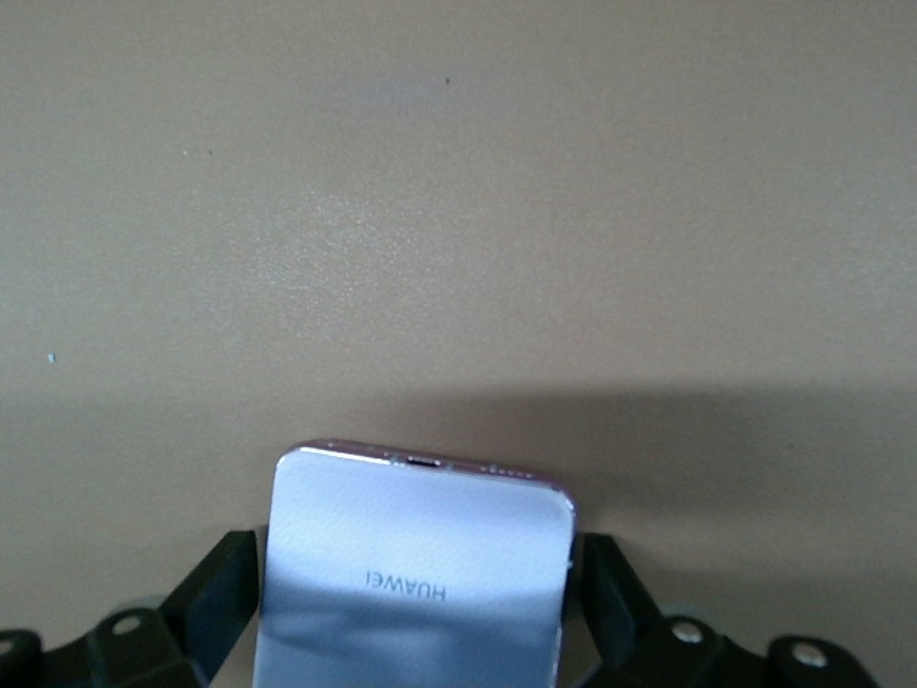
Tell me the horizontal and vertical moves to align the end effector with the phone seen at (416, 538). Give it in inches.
0.0 to the left; 0.7 up
